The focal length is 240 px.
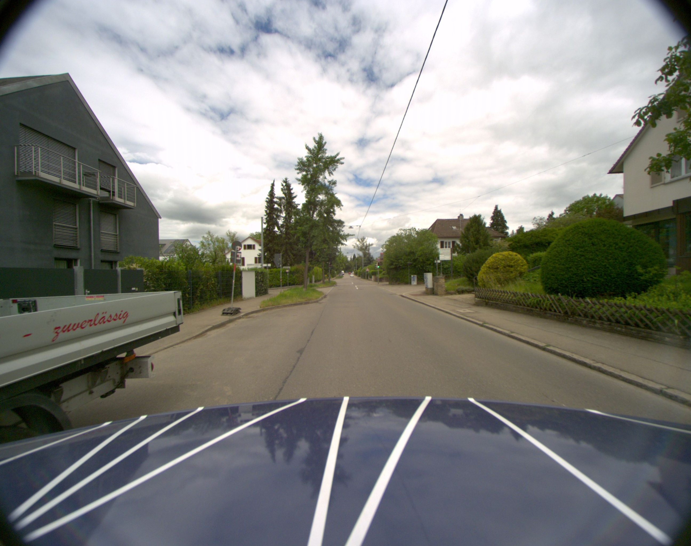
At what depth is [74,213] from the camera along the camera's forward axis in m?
12.2

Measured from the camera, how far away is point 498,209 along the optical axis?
54380 mm

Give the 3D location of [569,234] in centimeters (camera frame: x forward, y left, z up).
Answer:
(734, -673, 125)

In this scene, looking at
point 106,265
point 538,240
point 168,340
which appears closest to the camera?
point 168,340

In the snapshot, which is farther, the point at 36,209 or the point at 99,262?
the point at 99,262

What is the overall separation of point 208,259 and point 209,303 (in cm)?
2843

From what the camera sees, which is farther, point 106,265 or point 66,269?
point 106,265

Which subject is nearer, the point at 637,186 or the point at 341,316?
the point at 341,316

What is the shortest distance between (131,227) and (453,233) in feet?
127

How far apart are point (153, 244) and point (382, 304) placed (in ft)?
53.7

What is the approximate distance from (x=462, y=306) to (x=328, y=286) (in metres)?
22.3

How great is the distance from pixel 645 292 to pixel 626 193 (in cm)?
1295

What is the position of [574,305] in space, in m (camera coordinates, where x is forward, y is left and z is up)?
(6.25, -5.87, -0.77)

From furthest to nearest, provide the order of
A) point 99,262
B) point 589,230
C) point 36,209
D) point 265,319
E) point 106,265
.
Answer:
point 106,265 → point 99,262 → point 36,209 → point 265,319 → point 589,230

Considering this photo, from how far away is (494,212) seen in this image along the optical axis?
54968 mm

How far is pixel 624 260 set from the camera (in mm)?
6203

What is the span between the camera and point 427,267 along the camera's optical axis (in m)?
28.5

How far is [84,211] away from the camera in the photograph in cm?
1252

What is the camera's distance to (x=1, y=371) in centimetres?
145

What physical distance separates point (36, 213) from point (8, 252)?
78.3 inches

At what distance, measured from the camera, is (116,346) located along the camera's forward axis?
2.19 metres

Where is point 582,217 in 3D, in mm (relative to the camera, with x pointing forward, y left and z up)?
(34256, -33266, 8233)

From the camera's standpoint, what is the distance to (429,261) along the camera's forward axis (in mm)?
28256
